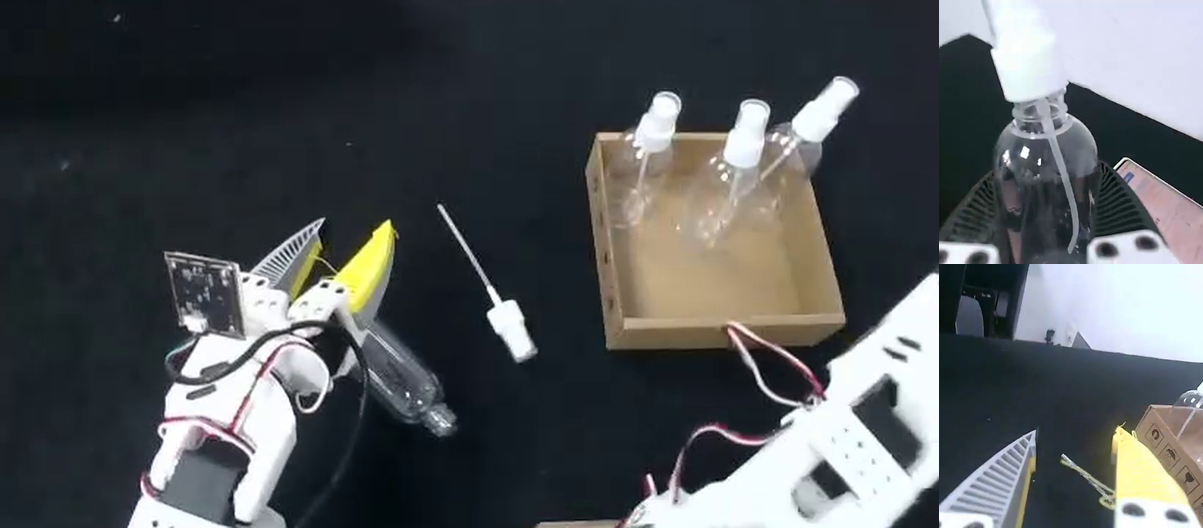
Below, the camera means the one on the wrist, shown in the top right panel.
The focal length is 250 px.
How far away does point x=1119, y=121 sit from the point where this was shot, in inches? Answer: 14.3in
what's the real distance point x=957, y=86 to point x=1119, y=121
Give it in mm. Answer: 255mm
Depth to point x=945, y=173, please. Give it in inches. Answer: 10.8in
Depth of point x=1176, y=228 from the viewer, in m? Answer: 0.258m
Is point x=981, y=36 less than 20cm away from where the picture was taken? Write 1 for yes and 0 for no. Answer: 0
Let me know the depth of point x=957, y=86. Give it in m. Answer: 0.384m
